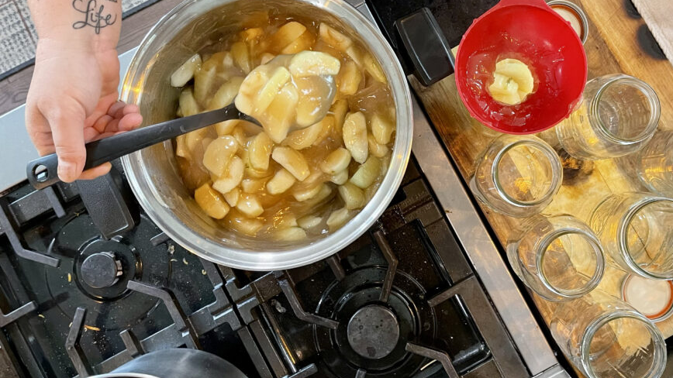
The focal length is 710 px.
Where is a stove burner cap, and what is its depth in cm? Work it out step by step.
Pixel: (373, 331)
Edge pixels: (367, 358), (378, 304)
Size in pixels = sqrt((378 - 367)^2 + (358 - 304)^2) = 55 px
Actual size: about 5.9 cm
Depth = focal length * actual size / size in pixels = 710 * 5.9 / 55 = 76.2 cm
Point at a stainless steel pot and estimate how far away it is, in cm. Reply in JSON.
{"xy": [162, 107], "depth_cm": 71.5}
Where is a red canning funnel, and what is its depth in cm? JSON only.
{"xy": [526, 46], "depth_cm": 74.3}
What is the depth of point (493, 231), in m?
0.797
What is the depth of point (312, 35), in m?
0.729
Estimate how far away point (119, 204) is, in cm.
72.8
